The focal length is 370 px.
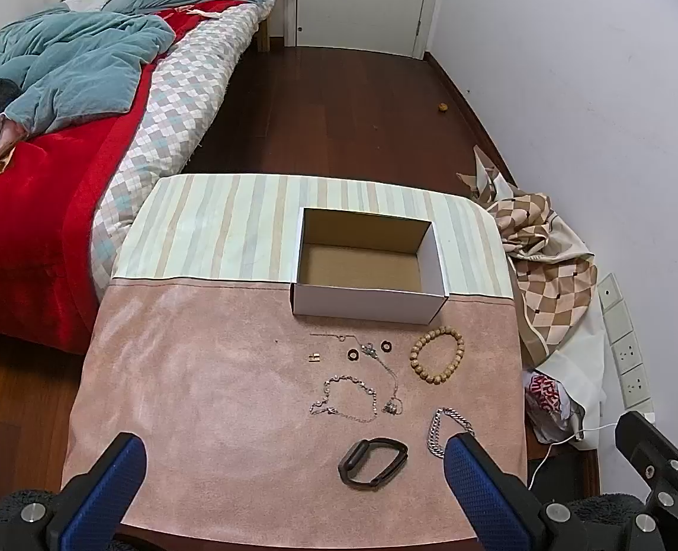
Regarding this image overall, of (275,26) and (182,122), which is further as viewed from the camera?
(275,26)

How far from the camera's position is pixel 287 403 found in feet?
1.276

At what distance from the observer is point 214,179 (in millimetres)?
587

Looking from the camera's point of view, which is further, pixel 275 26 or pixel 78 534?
pixel 275 26

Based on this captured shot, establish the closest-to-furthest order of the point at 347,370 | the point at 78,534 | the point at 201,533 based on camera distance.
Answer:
1. the point at 78,534
2. the point at 201,533
3. the point at 347,370

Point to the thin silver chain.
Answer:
[342,399]

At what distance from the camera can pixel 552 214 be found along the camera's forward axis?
1.005m

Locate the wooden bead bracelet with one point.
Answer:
(438, 355)

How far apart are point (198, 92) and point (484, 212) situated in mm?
699

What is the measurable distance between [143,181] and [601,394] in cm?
113.8

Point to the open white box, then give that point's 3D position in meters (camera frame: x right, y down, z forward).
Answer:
(368, 264), at (0.042, -0.016, 0.515)

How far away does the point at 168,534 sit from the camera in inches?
10.92

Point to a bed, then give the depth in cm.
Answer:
(11, 194), 45.6 cm

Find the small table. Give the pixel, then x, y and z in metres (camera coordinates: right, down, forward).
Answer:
[183, 430], at (-0.172, 0.171, 0.352)

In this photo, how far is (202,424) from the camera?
0.360 meters

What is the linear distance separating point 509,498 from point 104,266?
579 mm

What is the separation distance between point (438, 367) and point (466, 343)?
0.194ft

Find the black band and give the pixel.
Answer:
(372, 463)

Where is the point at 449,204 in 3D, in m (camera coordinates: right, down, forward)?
(0.195, -0.128, 0.612)

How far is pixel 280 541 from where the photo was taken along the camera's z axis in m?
0.297

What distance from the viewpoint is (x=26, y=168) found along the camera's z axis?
50.2 cm

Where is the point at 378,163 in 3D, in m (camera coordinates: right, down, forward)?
(0.163, -0.451, 1.406)

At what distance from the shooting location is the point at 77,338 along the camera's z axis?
558mm
